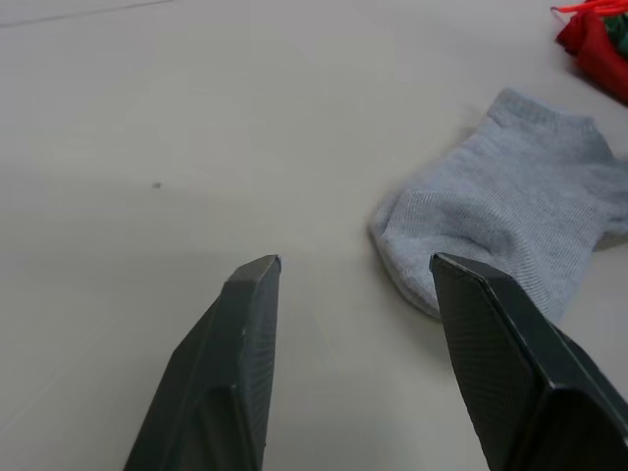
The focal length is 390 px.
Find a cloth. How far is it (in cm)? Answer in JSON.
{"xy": [522, 201], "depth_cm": 16.5}
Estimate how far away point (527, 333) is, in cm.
6.2
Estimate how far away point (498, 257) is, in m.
0.142
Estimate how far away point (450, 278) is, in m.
0.086
